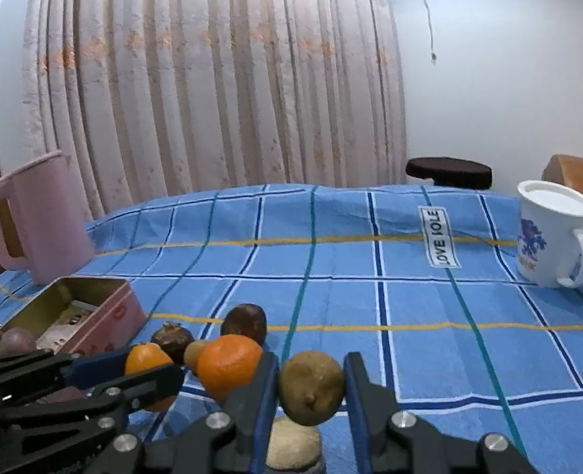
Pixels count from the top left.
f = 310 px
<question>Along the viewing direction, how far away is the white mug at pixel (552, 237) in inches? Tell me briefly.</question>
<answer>Maybe 9 inches.</answer>
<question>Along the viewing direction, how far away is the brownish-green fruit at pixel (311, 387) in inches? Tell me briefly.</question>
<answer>Maybe 4 inches.</answer>
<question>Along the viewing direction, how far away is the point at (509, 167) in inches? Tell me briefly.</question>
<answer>Maybe 76 inches.</answer>
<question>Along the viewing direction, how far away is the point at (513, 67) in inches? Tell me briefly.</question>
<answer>Maybe 63 inches.</answer>
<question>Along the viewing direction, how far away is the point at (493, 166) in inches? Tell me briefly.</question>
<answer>Maybe 80 inches.</answer>
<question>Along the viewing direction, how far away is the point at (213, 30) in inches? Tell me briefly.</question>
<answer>Maybe 45 inches.</answer>
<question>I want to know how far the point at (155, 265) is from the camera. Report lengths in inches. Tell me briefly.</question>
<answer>I'd estimate 16 inches.</answer>
